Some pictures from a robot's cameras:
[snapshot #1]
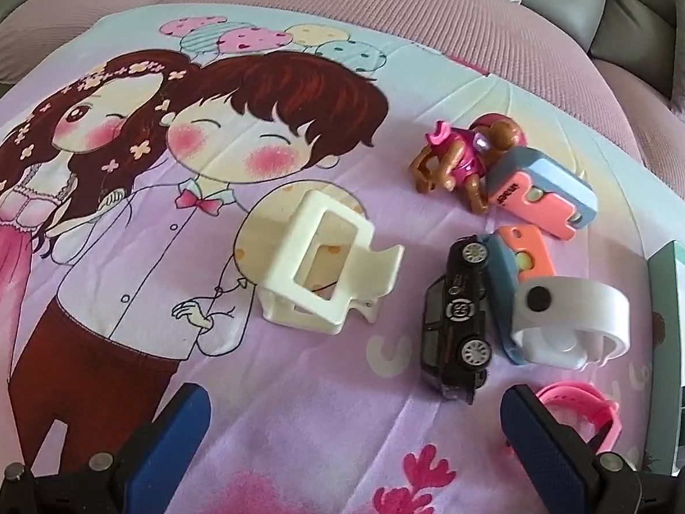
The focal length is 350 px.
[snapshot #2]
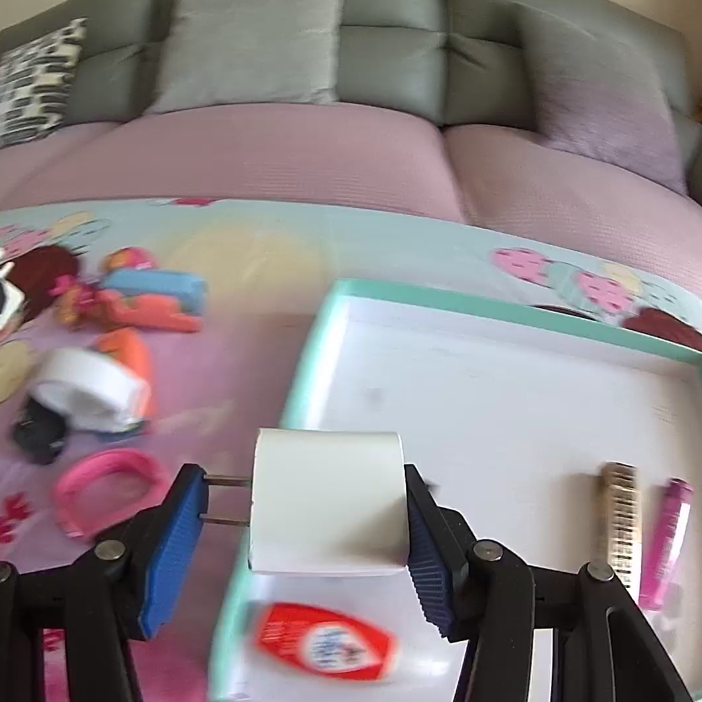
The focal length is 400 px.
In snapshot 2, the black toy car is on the left.
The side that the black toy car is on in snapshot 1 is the right.
